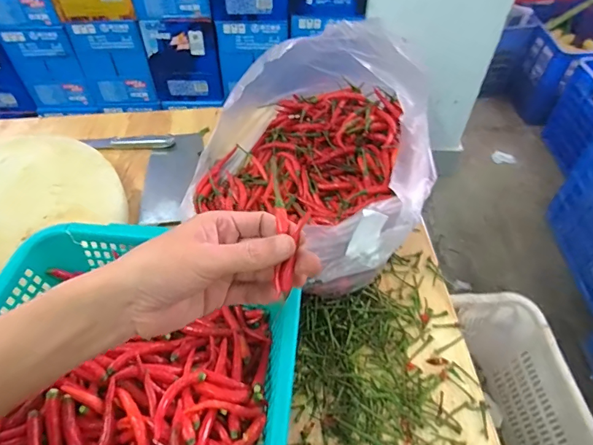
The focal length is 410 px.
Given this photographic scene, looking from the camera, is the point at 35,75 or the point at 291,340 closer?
the point at 291,340

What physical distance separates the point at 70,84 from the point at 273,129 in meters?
1.083

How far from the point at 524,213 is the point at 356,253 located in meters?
1.444

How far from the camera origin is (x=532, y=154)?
1809 millimetres

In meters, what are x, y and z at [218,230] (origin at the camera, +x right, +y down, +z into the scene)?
(-0.060, 0.006, 0.316)

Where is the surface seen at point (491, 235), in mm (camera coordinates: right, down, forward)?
(759, 49, 1643)

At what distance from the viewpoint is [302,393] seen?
44.7 centimetres

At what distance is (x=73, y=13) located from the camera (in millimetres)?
1209

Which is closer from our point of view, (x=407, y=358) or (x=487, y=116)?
(x=407, y=358)

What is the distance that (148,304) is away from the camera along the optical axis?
0.280m

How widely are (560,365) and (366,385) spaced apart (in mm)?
721

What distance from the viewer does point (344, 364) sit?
0.461 m

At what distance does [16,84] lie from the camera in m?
1.367

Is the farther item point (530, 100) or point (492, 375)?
point (530, 100)

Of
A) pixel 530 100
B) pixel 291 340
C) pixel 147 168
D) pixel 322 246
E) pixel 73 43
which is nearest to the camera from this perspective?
pixel 291 340

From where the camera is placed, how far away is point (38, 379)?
0.275m

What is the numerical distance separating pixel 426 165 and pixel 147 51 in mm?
1139

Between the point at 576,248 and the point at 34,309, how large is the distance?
1611mm

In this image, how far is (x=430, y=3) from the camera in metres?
1.274

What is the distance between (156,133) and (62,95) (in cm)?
94.8

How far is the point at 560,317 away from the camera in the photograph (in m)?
1.331

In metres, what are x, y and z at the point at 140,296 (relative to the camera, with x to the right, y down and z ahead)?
(-0.105, 0.049, 0.276)

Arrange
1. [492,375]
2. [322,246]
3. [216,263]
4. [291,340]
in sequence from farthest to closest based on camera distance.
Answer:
[492,375] → [322,246] → [291,340] → [216,263]
